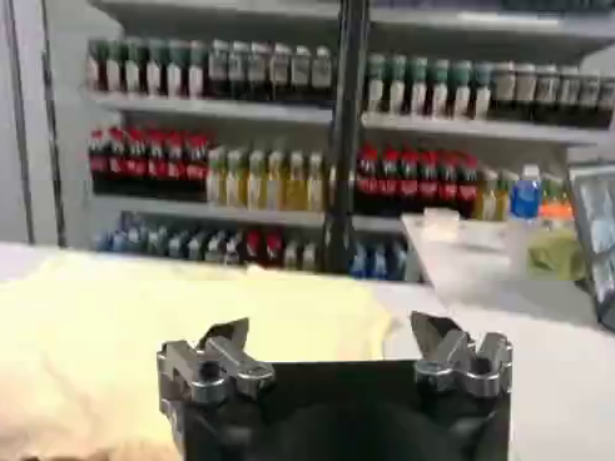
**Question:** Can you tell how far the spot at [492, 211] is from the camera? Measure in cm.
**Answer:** 108 cm

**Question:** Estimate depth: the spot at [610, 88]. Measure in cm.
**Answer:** 134 cm

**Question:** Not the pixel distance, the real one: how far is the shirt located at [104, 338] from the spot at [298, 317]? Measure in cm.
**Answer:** 20 cm

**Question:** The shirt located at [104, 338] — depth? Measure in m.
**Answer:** 0.41 m

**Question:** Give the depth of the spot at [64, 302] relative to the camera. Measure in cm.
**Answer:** 46 cm

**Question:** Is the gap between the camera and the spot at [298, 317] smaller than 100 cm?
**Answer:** Yep

